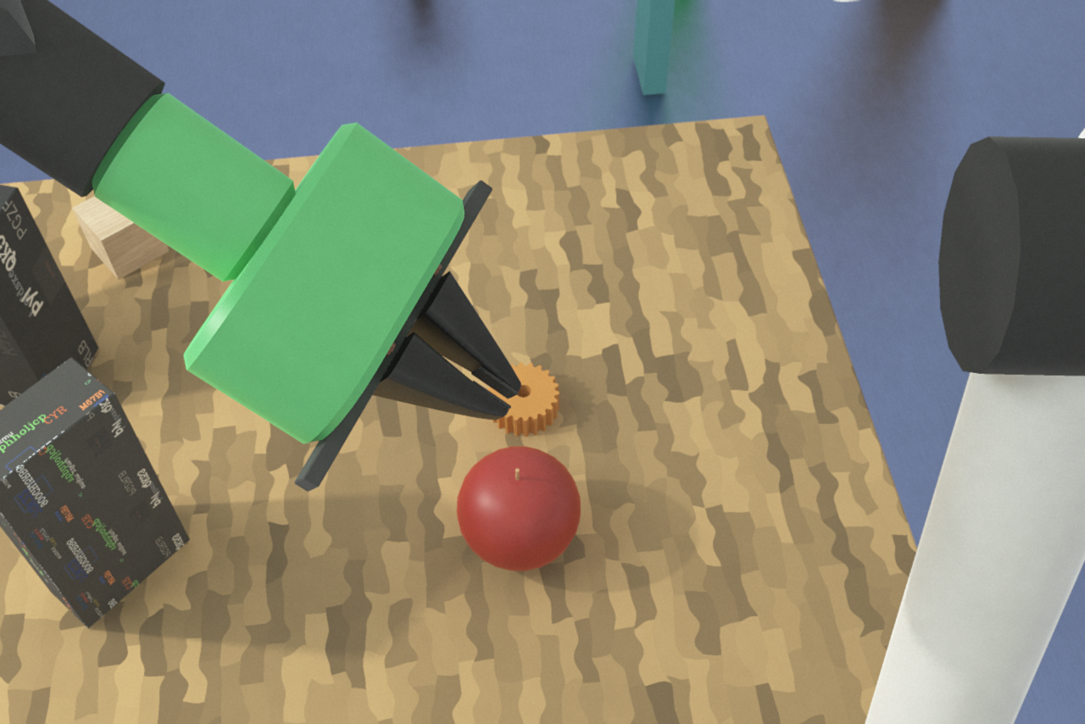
**What's the z-distance of the block at pixel (117, 238) from the camera (centimetres)?**
92.1

**What is the depth value of point (25, 293) (centimetres)?**
79.8

**what depth is the box at pixel (82, 492) at
Report lengths in centimetres.**
69.2

**Measured from the camera, is the gear at pixel (531, 402) farther than point (69, 4)?**
No

